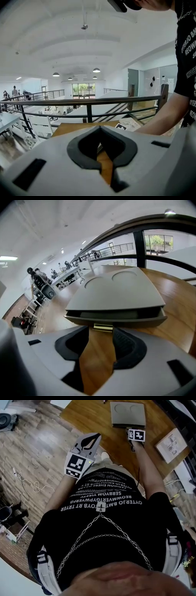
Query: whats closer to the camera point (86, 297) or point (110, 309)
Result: It's point (110, 309).
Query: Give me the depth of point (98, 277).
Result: 23.1 cm from the camera.
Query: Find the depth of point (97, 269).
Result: The camera is 51.2 cm from point (97, 269).
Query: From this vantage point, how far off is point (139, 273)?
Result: Roughly 14.8 cm from the viewpoint.
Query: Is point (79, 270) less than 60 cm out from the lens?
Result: No
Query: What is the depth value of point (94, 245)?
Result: That's 51.9 cm.
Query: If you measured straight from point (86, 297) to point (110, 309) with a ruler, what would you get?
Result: I get 8.5 cm.
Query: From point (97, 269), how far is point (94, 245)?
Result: 32.4 cm
